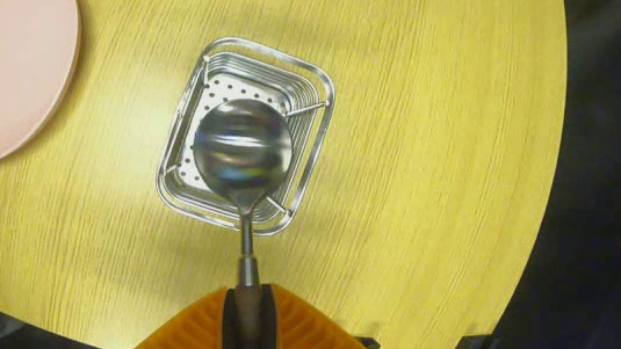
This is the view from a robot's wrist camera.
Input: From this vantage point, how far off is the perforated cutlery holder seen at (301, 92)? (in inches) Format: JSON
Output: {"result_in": 11.3}
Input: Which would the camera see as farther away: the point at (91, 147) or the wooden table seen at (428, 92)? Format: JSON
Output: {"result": "wooden table seen at (428, 92)"}
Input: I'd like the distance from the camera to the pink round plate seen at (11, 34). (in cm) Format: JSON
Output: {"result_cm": 21.9}
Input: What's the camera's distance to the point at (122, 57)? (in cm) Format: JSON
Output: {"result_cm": 25.4}
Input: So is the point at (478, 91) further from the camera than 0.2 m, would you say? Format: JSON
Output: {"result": true}
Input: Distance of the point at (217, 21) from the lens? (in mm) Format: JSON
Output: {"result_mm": 271}
